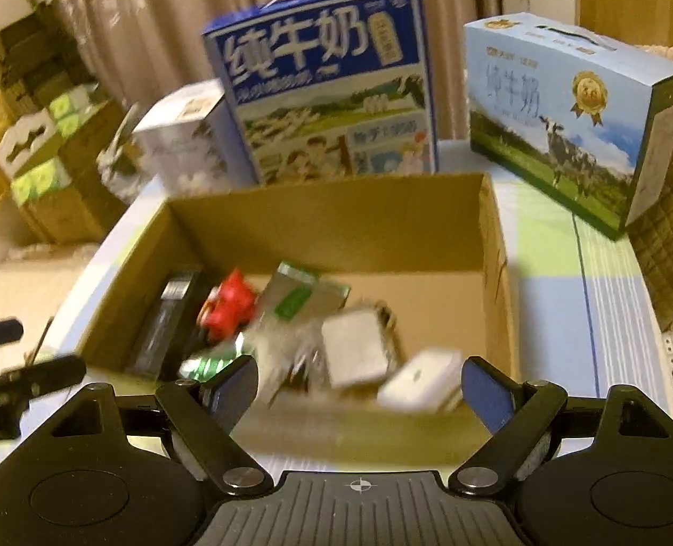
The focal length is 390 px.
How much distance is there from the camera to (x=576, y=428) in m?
0.076

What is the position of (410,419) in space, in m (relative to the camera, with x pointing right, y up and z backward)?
(0.039, -0.079, -0.204)

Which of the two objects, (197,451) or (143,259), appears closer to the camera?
(197,451)

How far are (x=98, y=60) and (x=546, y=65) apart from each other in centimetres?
190.3

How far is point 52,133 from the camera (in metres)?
1.190

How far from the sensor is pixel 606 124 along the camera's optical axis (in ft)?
1.055

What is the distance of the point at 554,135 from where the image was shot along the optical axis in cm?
40.0

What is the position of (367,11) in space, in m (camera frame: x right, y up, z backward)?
(0.027, 0.262, -0.338)

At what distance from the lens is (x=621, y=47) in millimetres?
313

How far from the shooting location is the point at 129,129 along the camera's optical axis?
109.2cm

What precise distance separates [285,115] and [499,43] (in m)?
0.275

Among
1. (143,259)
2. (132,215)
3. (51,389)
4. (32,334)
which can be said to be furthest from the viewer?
(32,334)

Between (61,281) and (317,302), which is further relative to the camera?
(61,281)

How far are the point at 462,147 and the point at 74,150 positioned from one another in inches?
43.85

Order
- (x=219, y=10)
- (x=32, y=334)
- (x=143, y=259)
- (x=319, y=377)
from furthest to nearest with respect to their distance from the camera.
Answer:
(x=219, y=10) → (x=32, y=334) → (x=143, y=259) → (x=319, y=377)

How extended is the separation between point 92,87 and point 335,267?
4.465 ft

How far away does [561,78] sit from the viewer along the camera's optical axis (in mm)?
346

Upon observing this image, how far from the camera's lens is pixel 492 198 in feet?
0.960

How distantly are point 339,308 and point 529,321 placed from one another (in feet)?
0.639

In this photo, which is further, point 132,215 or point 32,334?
point 32,334

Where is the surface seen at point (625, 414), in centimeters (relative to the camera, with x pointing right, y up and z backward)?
(6.4, -3.2, -6.8)

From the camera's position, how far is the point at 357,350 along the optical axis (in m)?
0.333

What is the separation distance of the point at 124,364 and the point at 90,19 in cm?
182.0
